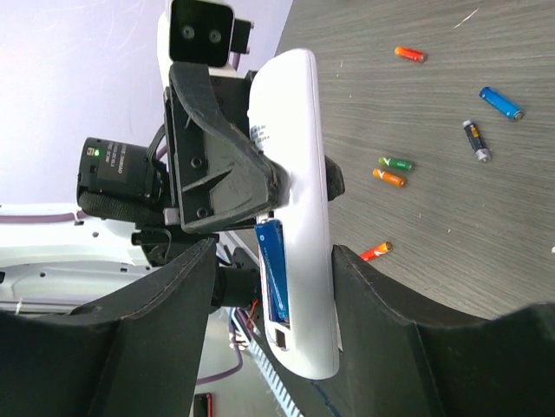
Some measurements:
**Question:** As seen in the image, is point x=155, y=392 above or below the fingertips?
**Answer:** below

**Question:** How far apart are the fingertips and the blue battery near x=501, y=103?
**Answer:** 0.25 m

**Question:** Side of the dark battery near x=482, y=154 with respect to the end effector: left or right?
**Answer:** right

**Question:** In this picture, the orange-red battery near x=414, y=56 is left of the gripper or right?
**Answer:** right

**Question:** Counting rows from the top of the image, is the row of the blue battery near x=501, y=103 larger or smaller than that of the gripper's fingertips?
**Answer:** smaller

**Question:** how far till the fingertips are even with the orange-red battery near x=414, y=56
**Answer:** 0.28 m

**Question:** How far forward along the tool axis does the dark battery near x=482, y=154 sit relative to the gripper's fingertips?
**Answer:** 0.14 m

